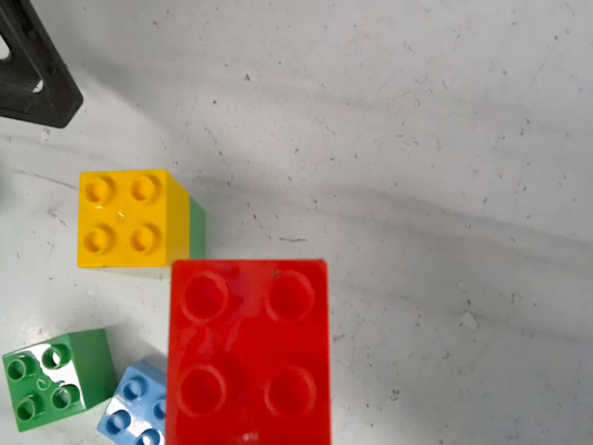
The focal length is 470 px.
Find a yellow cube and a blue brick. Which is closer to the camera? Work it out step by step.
Yellow cube: at (142, 221), depth ≈ 17.8 cm
Blue brick: at (137, 410), depth ≈ 21.2 cm
Depths: 17.8 < 21.2
Closer: yellow cube
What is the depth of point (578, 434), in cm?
21.2
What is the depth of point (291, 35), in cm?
24.4
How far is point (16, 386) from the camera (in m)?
0.20
